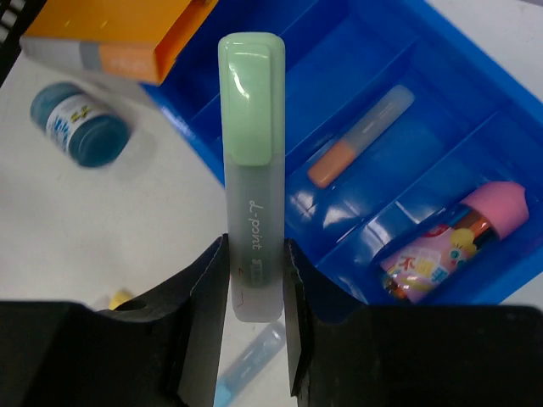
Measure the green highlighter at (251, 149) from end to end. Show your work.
Actual span ≈ 11.6 cm
Endpoints: (251, 32), (251, 321)
Apparent span = 321 − 32 = 289 px
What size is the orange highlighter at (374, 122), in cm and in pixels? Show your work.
Actual span ≈ 12.1 cm
Endpoints: (313, 182), (408, 89)
Apparent span = √((408 − 313)² + (182 − 89)²) = 133 px
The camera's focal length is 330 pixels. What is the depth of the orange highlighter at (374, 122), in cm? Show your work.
Depth = focal length × actual span / apparent span = 330 × 12.1 / 133 = 30.0 cm
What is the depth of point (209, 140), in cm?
32.3
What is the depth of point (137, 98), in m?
0.376
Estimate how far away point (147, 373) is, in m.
0.054
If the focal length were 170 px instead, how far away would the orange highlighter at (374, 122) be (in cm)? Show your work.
Depth = focal length × actual span / apparent span = 170 × 12.1 / 133 = 15.5 cm
